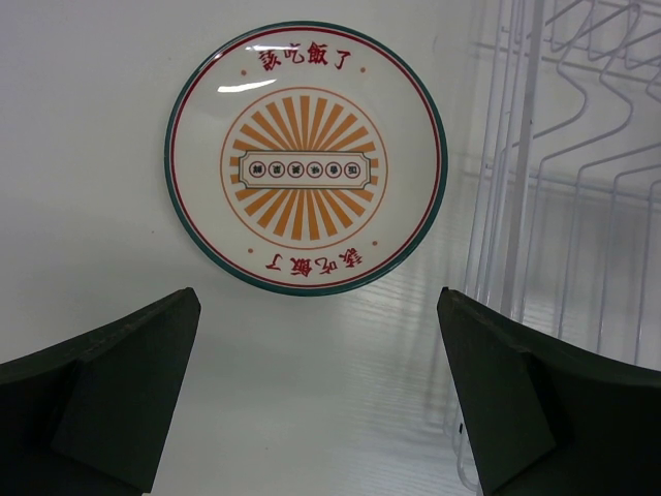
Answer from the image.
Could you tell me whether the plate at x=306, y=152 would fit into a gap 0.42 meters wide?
Yep.

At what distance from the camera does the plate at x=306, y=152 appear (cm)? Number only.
30.1

